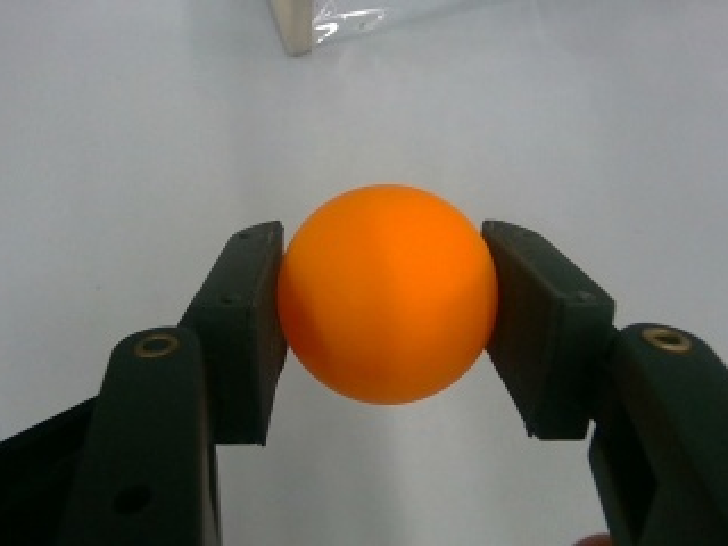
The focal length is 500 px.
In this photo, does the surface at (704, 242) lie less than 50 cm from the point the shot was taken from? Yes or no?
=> Yes.
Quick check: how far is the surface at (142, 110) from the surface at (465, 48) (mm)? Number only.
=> 146
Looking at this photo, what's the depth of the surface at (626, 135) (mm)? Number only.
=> 215
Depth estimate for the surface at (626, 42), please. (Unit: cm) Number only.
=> 22.7
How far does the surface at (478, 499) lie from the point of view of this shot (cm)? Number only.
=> 17.7
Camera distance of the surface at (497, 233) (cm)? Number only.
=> 10.3
